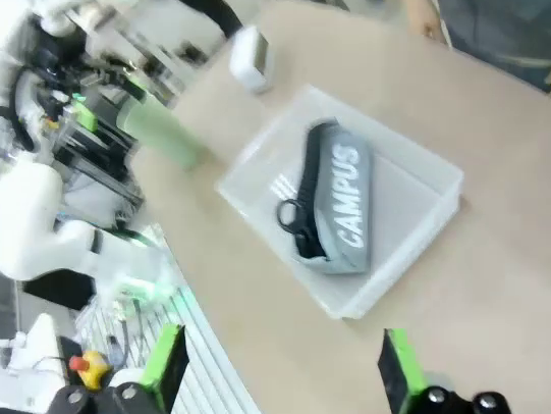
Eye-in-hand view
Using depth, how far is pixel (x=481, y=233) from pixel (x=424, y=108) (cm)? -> 21
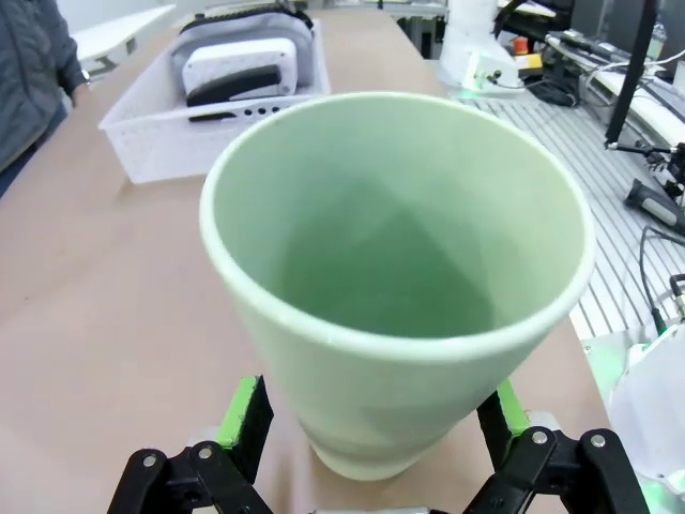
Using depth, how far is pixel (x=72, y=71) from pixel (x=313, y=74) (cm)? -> 50
